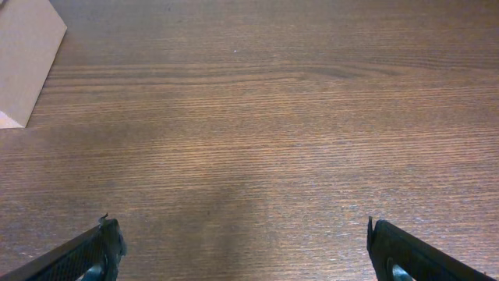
Q: How far does the camera sit from the box at 33,27 in m? A rough figure will do. Leave out the unit.
A: 0.23
Q: In tool terms, how much left/right and up/down until the tool tip points at the box at 33,27 in m? A rough figure will do. Leave out the unit. Use signs: + is right and up.
A: [-0.20, 0.07]
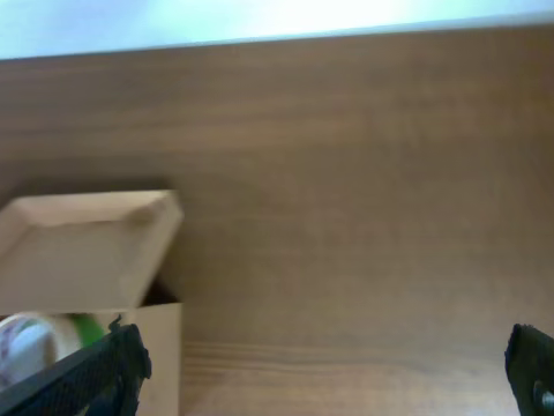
Q: How far does the camera sit from the box at 64,255 in m? A rough figure will do. Leave out the unit.
A: 0.41
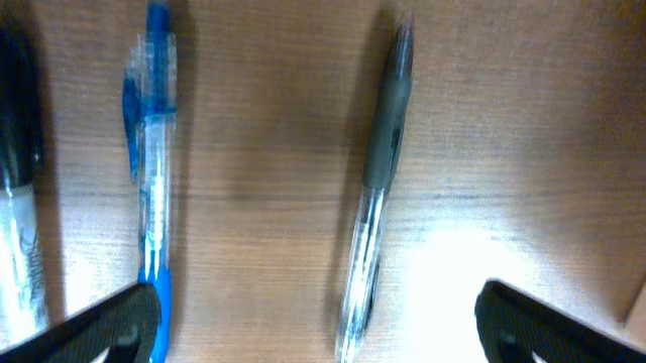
Q: How far does the camera sit from the blue pen at 151,70 in m? A rough figure will do. Leave out the unit.
A: 0.10
